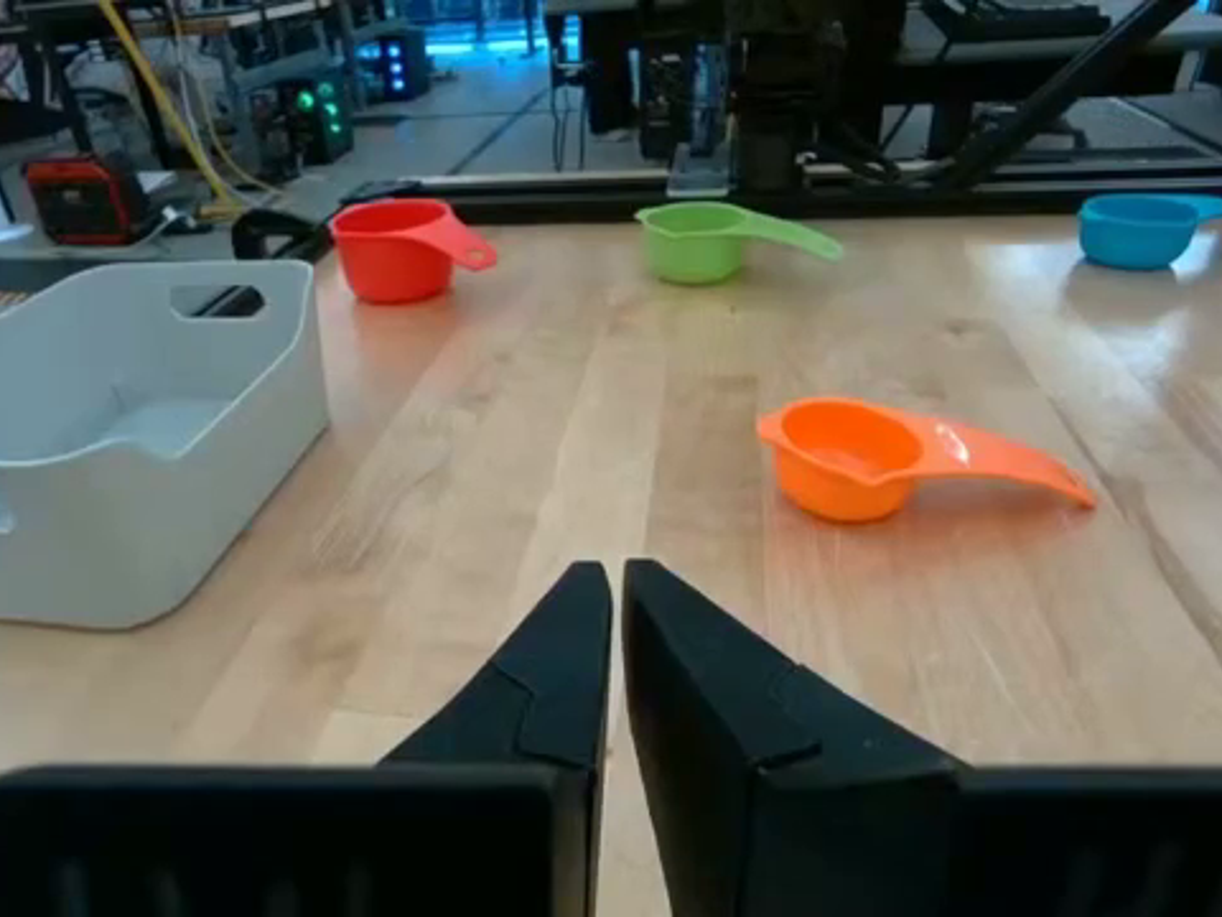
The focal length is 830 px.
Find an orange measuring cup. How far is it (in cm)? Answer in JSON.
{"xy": [856, 449], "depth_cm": 34.9}
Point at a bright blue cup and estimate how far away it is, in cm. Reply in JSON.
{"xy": [1139, 227], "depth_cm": 51.0}
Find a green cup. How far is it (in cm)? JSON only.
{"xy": [698, 230], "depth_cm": 54.3}
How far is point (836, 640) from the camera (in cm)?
28.1
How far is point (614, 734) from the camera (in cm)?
25.5
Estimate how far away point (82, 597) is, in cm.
30.0
